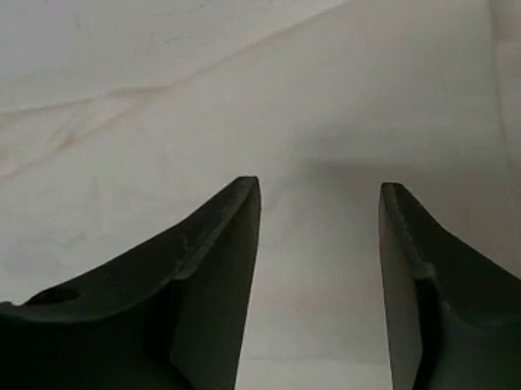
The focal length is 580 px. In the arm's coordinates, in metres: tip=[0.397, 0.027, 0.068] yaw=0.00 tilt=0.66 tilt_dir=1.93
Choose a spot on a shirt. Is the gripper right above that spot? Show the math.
Shirt: at (356, 81)
Spot straight below the gripper: (365, 141)
Error right in the image ≈ -0.003 m
Error up in the image ≈ 0.021 m
Image right, in the arm's axes = (cos(yaw), sin(yaw)) = (cos(0.00), sin(0.00)) = (1.000, 0.000)
Image up, in the arm's axes = (-sin(yaw), cos(yaw)) = (0.000, 1.000)
Move = error right × image right + error up × image up = -0.003 × (1.000, 0.000) + 0.021 × (0.000, 1.000) = (-0.003, 0.021) m
Target = tip + move = (0.397, 0.027) + (-0.003, 0.021) = (0.394, 0.048) m
Distance to move = √((-0.003)² + 0.021²) = 0.021 m
Lined up (within 0.02 m)? 0.021 ≥ 0.02, so no
